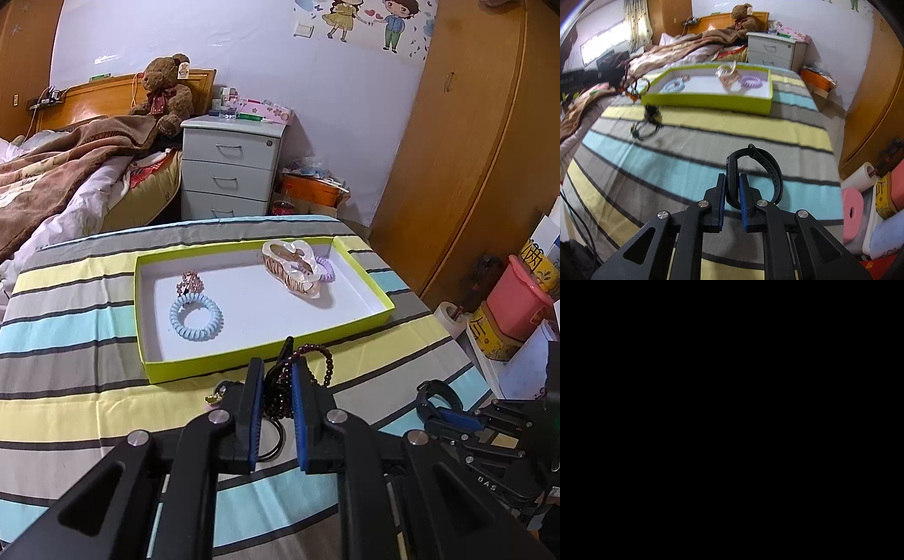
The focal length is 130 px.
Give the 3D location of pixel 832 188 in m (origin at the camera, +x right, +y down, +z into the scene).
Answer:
(0.132, 0.057, 0.127)

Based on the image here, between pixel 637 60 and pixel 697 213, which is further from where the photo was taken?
pixel 637 60

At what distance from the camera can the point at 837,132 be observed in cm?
86.9

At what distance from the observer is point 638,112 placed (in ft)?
0.776

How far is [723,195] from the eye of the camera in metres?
0.087

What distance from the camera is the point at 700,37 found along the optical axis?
1001 mm

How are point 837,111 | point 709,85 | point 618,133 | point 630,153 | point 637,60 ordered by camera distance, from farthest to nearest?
point 837,111 > point 637,60 > point 709,85 > point 618,133 > point 630,153

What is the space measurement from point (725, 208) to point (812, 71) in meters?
1.269

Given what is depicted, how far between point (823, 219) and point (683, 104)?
281 mm

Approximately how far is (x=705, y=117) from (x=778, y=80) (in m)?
0.228

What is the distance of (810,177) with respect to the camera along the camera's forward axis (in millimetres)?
141

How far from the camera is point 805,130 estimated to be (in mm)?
190

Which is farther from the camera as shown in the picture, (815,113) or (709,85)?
(709,85)

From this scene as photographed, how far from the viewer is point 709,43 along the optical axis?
30.32 inches

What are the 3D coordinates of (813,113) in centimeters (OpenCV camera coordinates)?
(16.3, -6.3, 22.0)

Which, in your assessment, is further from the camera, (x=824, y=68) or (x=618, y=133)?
(x=824, y=68)

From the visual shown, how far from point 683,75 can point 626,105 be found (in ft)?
0.608

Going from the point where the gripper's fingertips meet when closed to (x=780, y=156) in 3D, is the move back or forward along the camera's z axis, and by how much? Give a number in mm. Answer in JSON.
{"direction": "forward", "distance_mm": 34}

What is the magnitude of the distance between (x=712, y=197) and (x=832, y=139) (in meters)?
1.104

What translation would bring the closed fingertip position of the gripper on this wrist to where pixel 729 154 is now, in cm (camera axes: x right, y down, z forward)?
(-0.3, -2.5, 3.8)

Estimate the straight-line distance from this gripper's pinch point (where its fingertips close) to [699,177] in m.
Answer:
0.042

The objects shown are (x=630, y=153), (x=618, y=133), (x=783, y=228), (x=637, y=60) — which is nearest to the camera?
(x=783, y=228)

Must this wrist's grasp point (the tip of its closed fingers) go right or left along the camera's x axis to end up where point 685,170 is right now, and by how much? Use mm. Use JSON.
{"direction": "left", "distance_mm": 56}

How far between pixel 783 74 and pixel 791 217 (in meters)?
0.387

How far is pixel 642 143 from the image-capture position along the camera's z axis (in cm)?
18.2

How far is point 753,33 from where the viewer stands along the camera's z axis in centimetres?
74.8

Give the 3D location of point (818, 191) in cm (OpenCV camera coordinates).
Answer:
(10.7, 5.7, 12.9)
